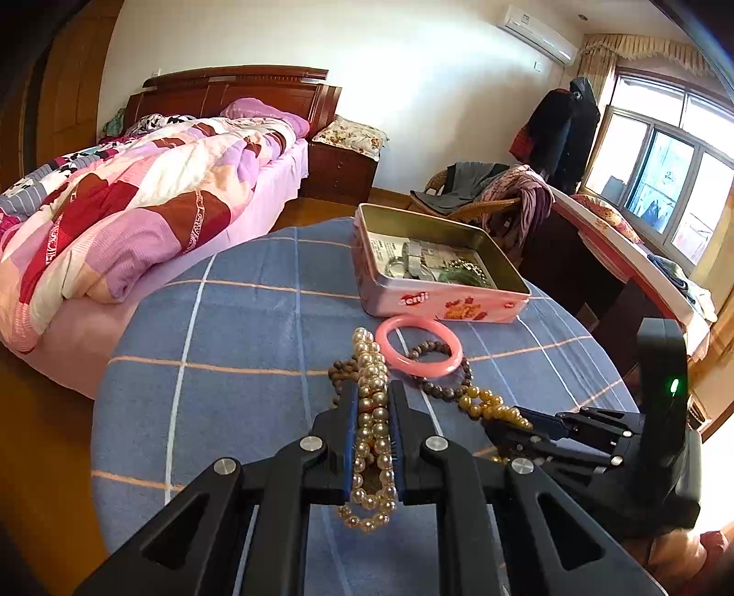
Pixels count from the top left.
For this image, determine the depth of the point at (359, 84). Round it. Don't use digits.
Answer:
One hundred seventy-one centimetres.
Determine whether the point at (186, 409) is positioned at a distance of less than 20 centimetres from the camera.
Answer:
Yes.
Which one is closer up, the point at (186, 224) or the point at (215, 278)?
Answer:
The point at (215, 278).
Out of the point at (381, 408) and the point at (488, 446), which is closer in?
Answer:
The point at (381, 408).
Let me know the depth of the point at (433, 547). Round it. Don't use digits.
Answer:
Twelve centimetres.
